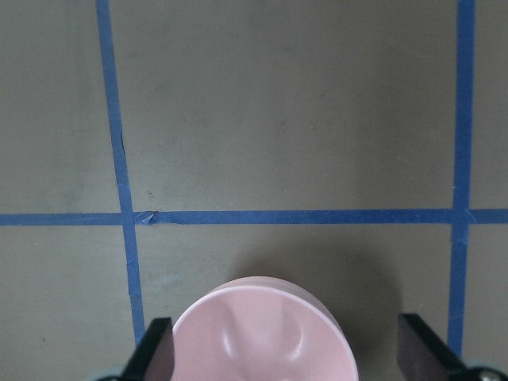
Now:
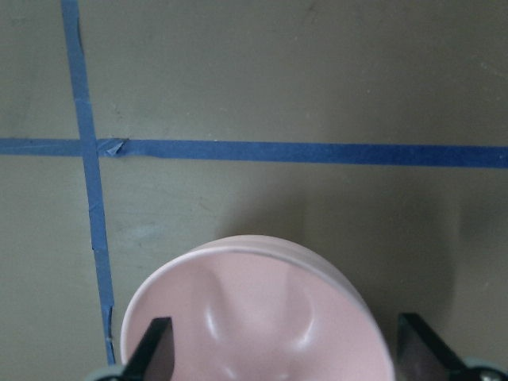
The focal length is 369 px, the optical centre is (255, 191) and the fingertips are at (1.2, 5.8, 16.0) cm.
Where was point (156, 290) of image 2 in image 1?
[187, 322]
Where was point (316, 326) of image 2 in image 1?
[305, 343]
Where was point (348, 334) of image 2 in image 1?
[326, 346]
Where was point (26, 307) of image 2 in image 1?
[73, 344]
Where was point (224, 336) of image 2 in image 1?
[236, 354]
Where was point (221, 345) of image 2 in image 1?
[235, 361]
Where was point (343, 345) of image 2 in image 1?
[323, 355]
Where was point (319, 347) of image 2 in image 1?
[308, 358]
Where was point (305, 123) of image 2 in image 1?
[284, 197]
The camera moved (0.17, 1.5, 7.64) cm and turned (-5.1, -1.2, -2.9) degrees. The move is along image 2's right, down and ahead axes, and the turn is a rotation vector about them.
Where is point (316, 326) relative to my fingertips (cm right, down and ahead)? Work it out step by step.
In image 1: (305, 343)
Lens distortion: small
With the camera's turn undone = (305, 343) rotated by (5.1, 1.2, 2.9) degrees = (304, 309)
Parallax in y = 309 - 326 = -17 px
Pixels from centre = 309 - 191 = 118 px
Depth = (focal length * move down - pixels from centre * move ahead) / parallax = (369 * 1.5 - 118 * 7.64) / (-17) = (553.5 - 901.52) / (-17) = -348.02 / (-17) = 20.5 cm
Right of the camera = (x - centre x) * depth / focal length = (316 - 255) * 20.5 / 369 = 3.4 cm
Down from the camera = (y - centre y) * depth / focal length = (326 - 191) * 20.5 / 369 = 7.5 cm
From the fingertips = (right, down, depth) - fingertips = (3.4, 7.5, 20.5) - (1.2, 5.8, 16.0) = (2.2, 1.7, 4.5) cm
Between the fingers? no
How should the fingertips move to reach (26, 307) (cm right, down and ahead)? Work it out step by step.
In image 1: (73, 344)
Lens distortion: small
With the camera's turn undone = (73, 344) rotated by (5.1, 1.2, 2.9) degrees = (82, 297)
Parallax in x = 82 - 26 = 56 px
Pixels from centre = 82 - 255 = -173 px
Depth = (focal length * move right - pixels from centre * move ahead) / parallax = (369 * 0.17 - (-173) * 7.64) / 56 = (62.73 - (-1321.72)) / 56 = 1384.45 / 56 = 24.7 cm
Right of the camera = (x - centre x) * depth / focal length = (26 - 255) * 24.7 / 369 = -15.3 cm
Down from the camera = (y - centre y) * depth / focal length = (307 - 191) * 24.7 / 369 = 7.8 cm
From the fingertips = (right, down, depth) - fingertips = (-15.3, 7.8, 24.7) - (1.2, 5.8, 16.0) = (-16.5, 2.0, 8.7) cm
Between the fingers? no
